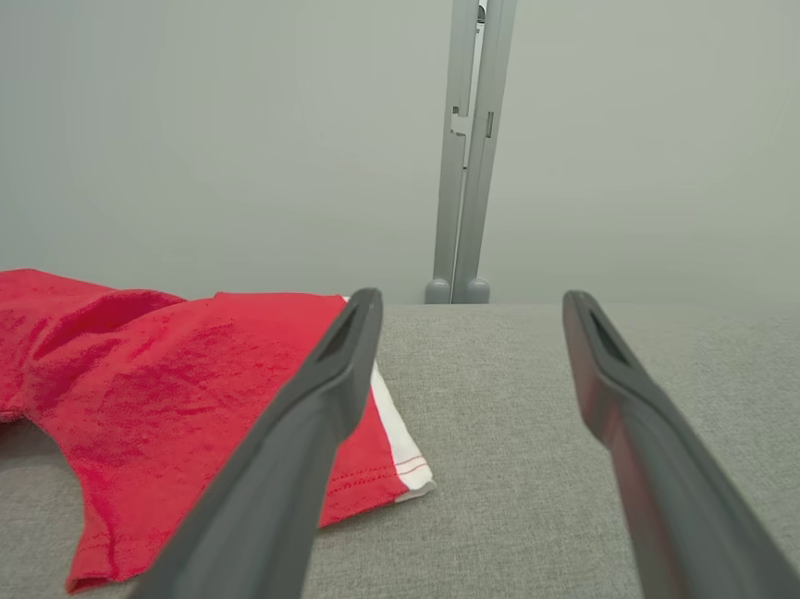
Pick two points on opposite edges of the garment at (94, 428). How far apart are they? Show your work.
Real size ≈ 14.4 cm
Edges: (81, 588), (107, 288)
Size in the image = sqrt((107 - 81)^2 + (588 - 288)^2) = 301 px
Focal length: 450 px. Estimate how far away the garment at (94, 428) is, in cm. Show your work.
Depth = focal length * real size / size in the image = 450 * 14.4 / 301 = 21.5 cm
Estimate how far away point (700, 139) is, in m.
0.692
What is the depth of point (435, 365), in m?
0.330
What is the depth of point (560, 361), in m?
0.349
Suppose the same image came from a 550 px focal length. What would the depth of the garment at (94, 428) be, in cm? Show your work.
Depth = focal length * real size / size in the image = 550 * 14.4 / 301 = 26.3 cm
